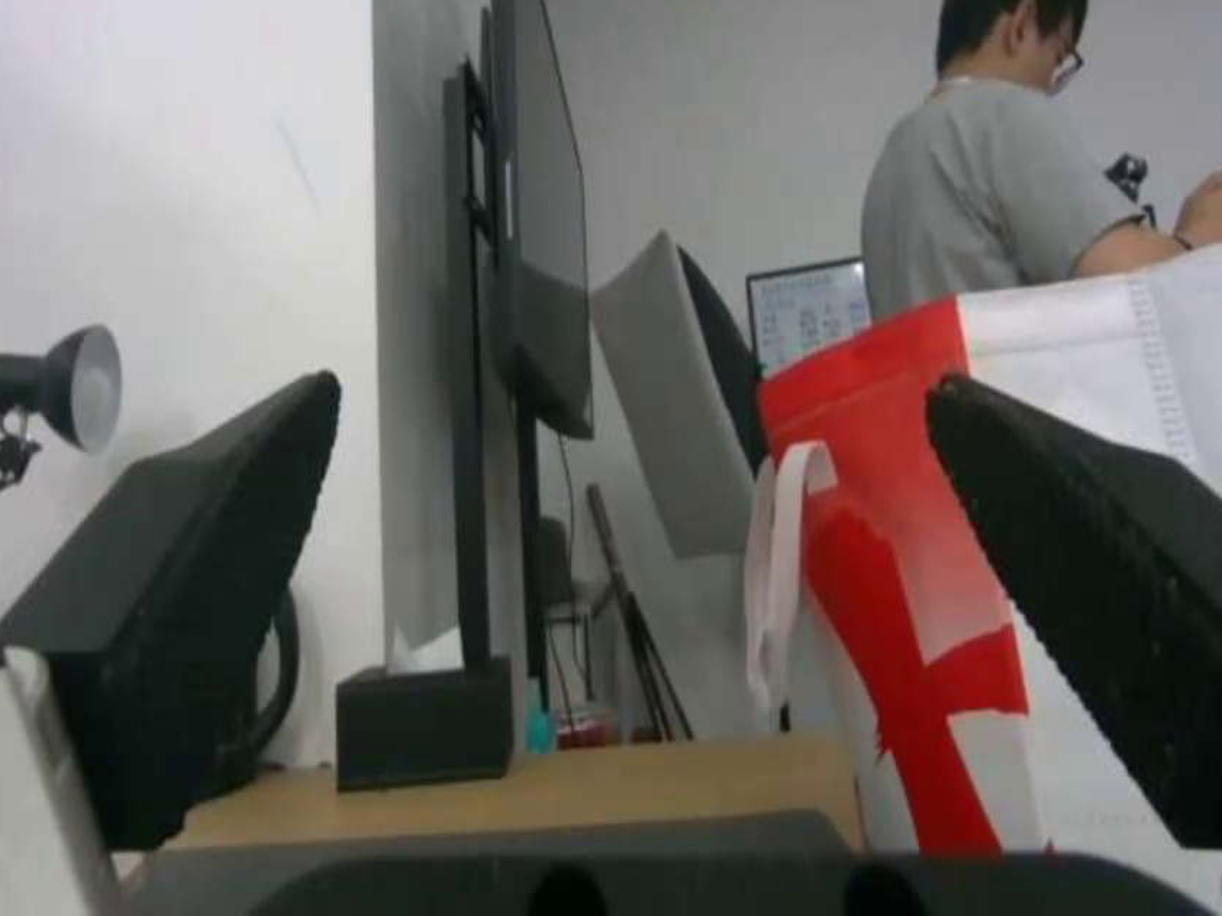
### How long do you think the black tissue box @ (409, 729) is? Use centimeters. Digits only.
20.9

